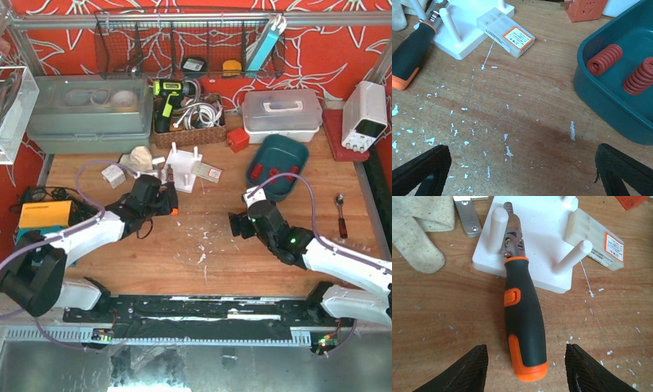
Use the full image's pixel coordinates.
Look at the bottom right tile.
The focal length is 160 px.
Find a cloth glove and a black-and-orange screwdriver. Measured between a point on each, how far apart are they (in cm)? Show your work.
Cloth glove: pixel (420, 232), depth ≈ 16.2 cm
Black-and-orange screwdriver: pixel (522, 318), depth ≈ 14.2 cm
Offset across the image ≈ 13.5 cm
Depth offset = 16.2 - 14.2 = 2.0 cm
Straight-line distance = sqrt(offset across the image^2 + depth offset^2) = sqrt(13.5^2 + 2.0^2) = 13.6 cm
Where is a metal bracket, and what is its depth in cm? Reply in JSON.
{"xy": [467, 216], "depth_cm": 19.2}
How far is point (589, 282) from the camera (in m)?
0.224
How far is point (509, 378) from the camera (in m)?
0.160
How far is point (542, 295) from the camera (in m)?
0.198
